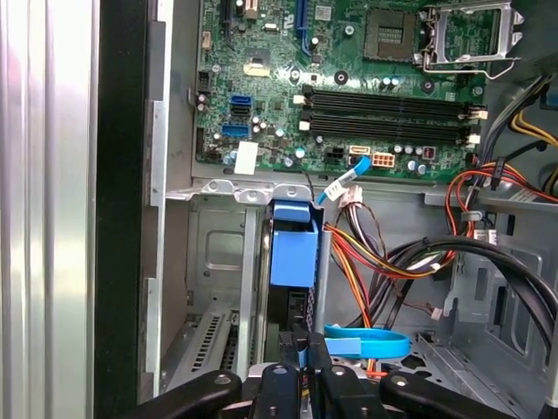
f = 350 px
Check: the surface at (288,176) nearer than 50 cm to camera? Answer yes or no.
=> Yes.
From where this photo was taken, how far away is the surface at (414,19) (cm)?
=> It's 28.7 cm away.
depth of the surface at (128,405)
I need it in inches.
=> The camera is 6.0 in from the surface at (128,405).
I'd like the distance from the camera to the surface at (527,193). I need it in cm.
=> 26.7 cm from the camera.
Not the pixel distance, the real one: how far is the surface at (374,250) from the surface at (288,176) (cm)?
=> My estimate is 9.7 cm.
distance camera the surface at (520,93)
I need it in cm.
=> About 29.6 cm from the camera.
